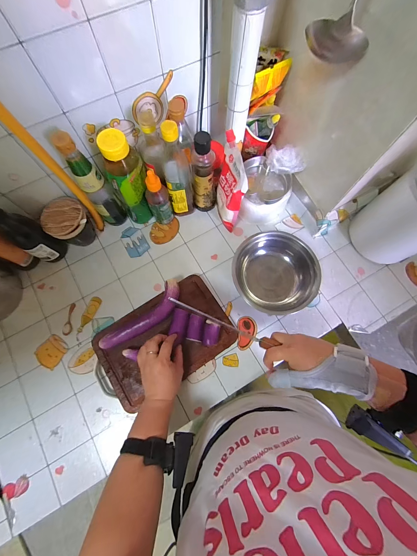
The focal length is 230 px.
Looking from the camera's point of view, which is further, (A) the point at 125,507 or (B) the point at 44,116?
(B) the point at 44,116

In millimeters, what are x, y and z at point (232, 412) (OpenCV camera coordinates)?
(49, 269, 456)

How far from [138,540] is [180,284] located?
414 millimetres

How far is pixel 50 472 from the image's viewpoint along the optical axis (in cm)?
47.5

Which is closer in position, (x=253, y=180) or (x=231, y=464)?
(x=231, y=464)

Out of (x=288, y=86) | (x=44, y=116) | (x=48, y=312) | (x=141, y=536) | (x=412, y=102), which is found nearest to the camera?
(x=141, y=536)

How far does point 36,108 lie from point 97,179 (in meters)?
0.137

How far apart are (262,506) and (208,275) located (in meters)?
0.441

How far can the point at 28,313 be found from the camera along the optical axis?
57.0 centimetres

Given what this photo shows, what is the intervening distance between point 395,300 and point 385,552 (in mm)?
554

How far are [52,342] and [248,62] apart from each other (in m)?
0.721

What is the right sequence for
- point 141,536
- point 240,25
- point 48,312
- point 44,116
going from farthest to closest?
point 48,312 > point 44,116 > point 240,25 > point 141,536

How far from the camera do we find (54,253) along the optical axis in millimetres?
573

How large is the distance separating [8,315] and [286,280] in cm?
69.9

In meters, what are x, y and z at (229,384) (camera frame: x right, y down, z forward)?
(0.049, 0.247, 0.527)

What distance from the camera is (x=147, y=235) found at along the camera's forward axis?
0.630 meters

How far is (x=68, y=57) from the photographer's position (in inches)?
14.04

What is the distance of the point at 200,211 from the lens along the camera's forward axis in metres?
0.642

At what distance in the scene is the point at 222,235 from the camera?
24.83 inches

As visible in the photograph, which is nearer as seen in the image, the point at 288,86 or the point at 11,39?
the point at 11,39

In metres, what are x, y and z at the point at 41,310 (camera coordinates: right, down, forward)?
(-0.421, 0.081, 0.574)

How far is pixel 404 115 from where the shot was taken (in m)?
0.338

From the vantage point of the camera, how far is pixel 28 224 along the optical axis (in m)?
0.494
